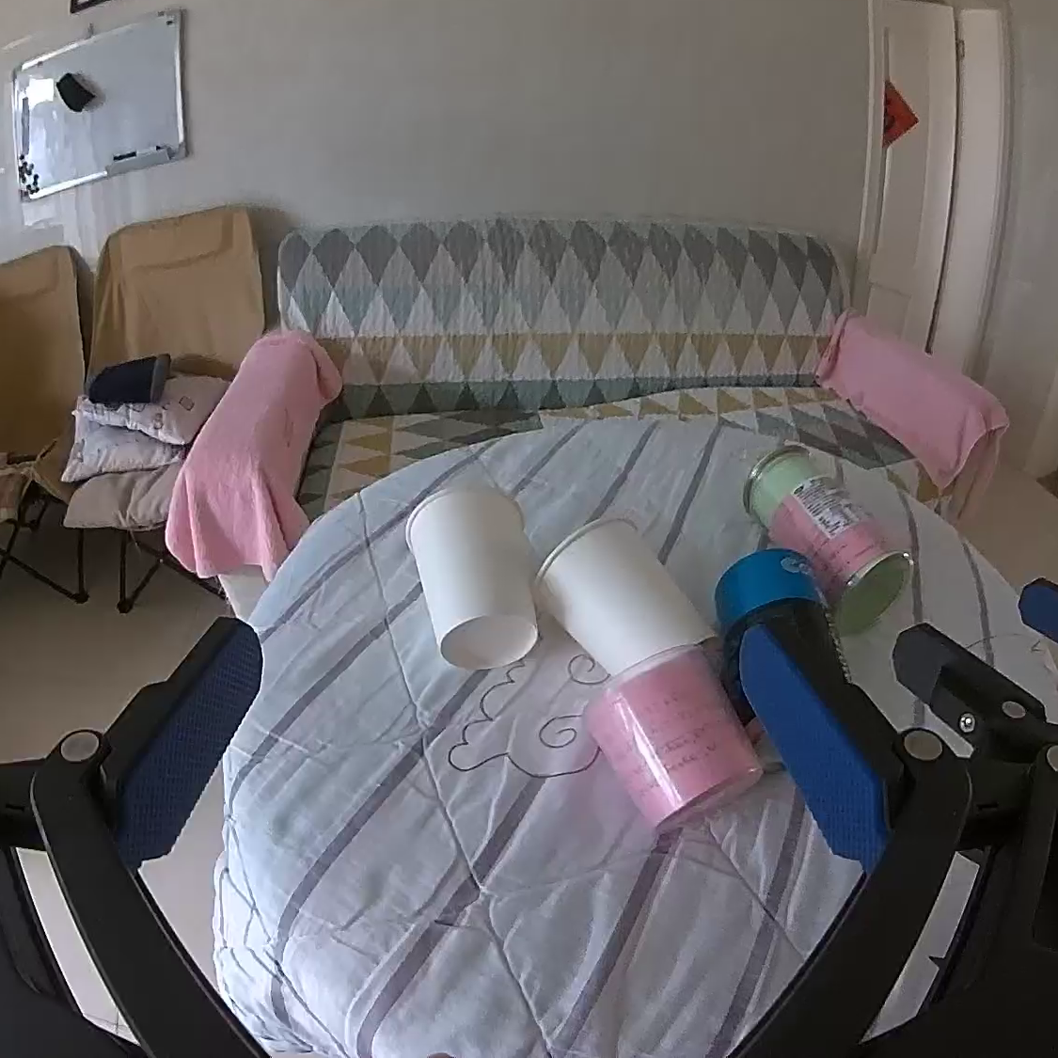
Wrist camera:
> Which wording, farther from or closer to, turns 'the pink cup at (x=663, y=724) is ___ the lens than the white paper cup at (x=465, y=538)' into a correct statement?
closer to
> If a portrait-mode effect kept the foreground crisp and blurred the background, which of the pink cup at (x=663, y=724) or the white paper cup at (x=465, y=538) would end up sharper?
the pink cup
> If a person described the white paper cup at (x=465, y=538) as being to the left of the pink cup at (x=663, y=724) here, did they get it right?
yes
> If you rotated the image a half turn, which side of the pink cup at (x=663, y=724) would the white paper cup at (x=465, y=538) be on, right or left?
right
